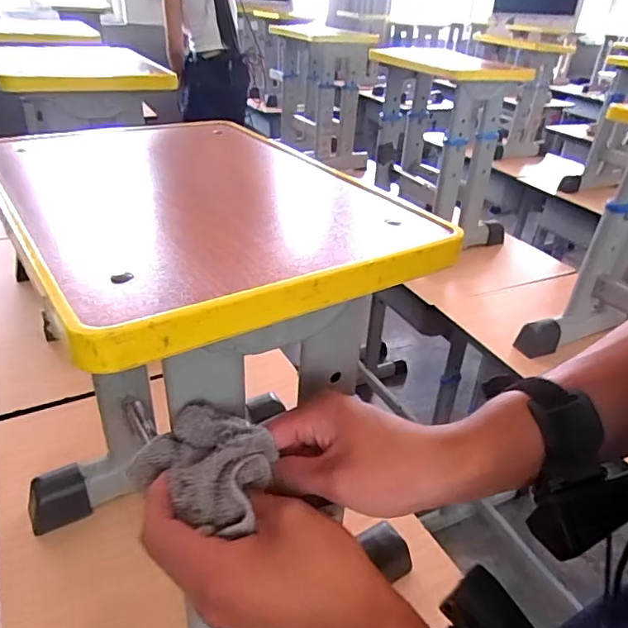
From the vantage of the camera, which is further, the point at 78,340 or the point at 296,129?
the point at 296,129

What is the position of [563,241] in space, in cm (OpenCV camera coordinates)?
(89.2, -25.7, 184.4)

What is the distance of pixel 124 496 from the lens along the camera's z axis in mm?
633

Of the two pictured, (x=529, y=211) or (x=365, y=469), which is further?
(x=529, y=211)

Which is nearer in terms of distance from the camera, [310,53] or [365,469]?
[365,469]

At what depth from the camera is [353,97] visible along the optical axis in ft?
5.351

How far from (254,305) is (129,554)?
45.3cm

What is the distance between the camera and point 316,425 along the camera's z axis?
0.302 metres

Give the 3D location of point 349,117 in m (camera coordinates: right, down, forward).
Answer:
(0.112, -0.622, 1.665)

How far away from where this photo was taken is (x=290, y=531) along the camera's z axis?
0.267 m

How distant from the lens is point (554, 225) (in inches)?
72.60

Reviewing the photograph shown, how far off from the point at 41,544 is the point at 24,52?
0.884 metres

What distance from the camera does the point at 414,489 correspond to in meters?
0.281

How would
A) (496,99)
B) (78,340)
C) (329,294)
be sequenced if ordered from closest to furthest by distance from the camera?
(78,340), (329,294), (496,99)

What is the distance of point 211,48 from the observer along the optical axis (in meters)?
2.207

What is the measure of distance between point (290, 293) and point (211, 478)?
10.5 centimetres

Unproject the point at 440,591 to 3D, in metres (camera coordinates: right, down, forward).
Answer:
(0.138, 0.302, 0.557)

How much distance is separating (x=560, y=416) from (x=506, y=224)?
5.773ft

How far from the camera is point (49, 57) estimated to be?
1.002 metres

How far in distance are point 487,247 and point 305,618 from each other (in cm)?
117.0

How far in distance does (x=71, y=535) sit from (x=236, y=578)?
437 millimetres

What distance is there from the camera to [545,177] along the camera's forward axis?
1960 mm

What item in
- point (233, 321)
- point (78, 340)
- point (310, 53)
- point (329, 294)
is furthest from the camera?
point (310, 53)
